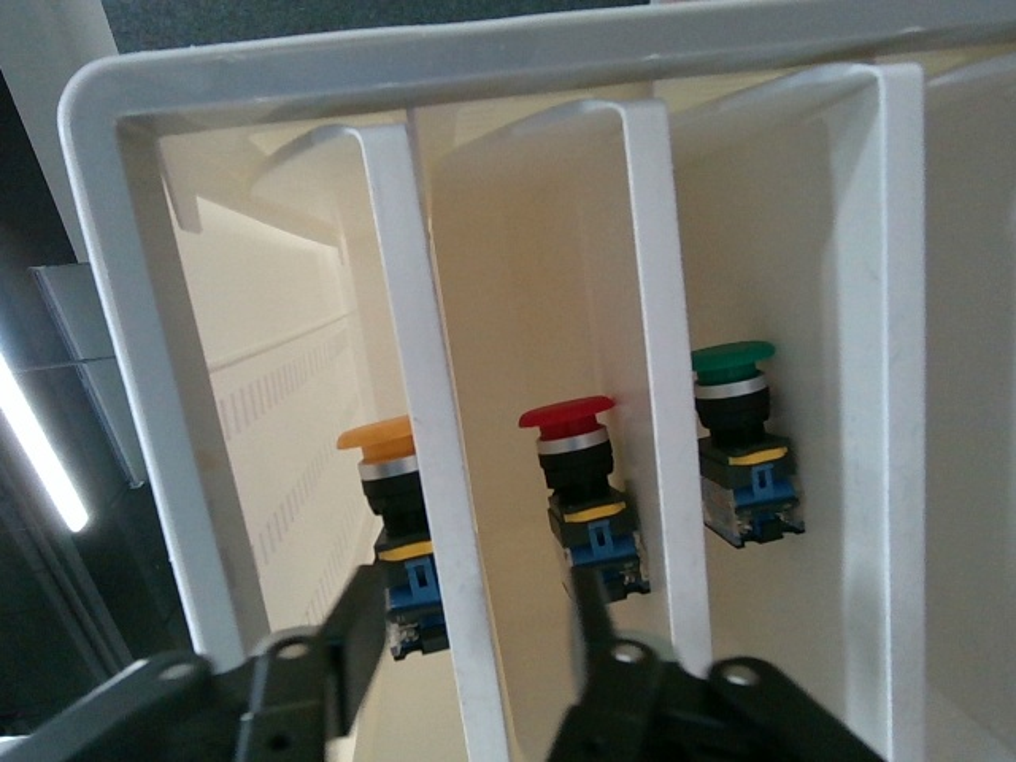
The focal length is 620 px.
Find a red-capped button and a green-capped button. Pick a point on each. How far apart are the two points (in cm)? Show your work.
Red-capped button: pixel (573, 416), depth ~ 23.9 cm
Green-capped button: pixel (724, 364), depth ~ 24.0 cm
Offset in the image plane ~ 6.2 cm
Depth offset = 24.0 - 23.9 = 0.1 cm
Straight-line distance = sqrt(offset in the image plane**2 + depth offset**2) = sqrt(6.2**2 + 0.1**2) = 6.2 cm
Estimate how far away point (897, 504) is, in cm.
18.1
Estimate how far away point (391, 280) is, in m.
0.152
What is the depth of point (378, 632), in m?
0.155
